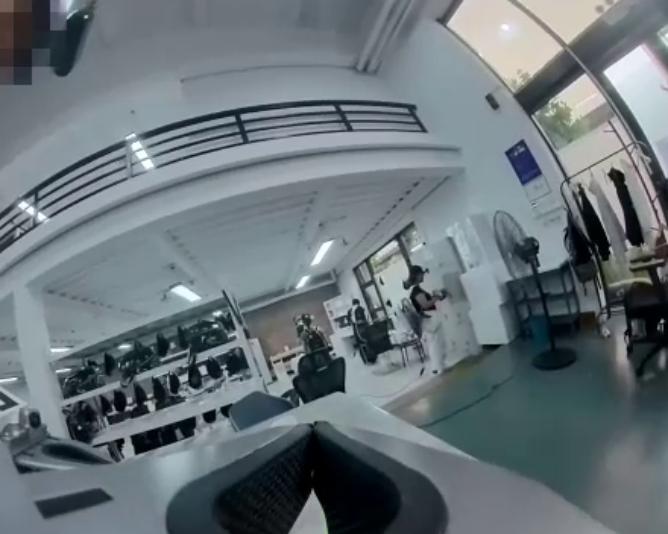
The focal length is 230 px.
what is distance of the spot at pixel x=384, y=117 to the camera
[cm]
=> Relative to the camera, the spot at pixel x=384, y=117 sits at a depth of 319.2 centimetres.
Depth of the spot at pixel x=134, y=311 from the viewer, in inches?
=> In camera coordinates, the spot at pixel x=134, y=311 has a depth of 131.4 inches.
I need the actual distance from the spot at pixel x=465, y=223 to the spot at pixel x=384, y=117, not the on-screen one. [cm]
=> The segment joining the spot at pixel x=465, y=223 and the spot at pixel x=384, y=117 has a length of 189.1 centimetres.
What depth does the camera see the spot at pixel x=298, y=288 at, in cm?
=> The spot at pixel x=298, y=288 lies at roughly 498.0 centimetres from the camera.
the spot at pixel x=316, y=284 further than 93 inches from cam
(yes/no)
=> Yes
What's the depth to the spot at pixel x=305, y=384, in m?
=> The camera sees the spot at pixel x=305, y=384 at a depth of 1.686 metres.
